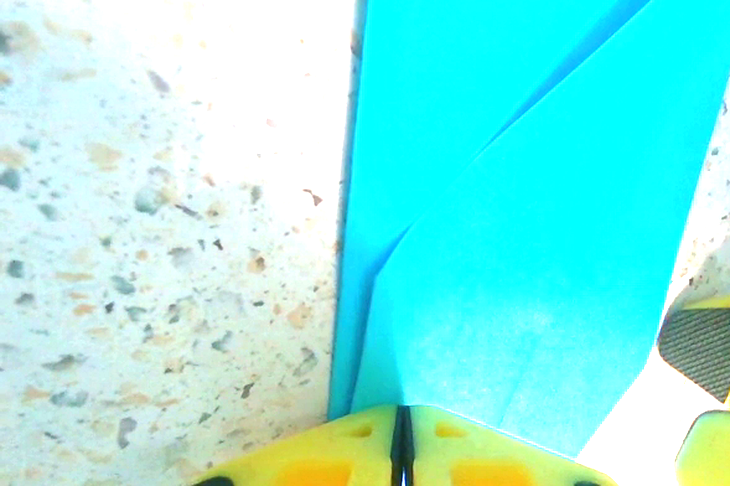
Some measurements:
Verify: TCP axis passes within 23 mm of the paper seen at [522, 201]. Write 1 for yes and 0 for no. 0
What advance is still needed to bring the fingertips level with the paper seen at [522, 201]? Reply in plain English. Something like 18 mm.
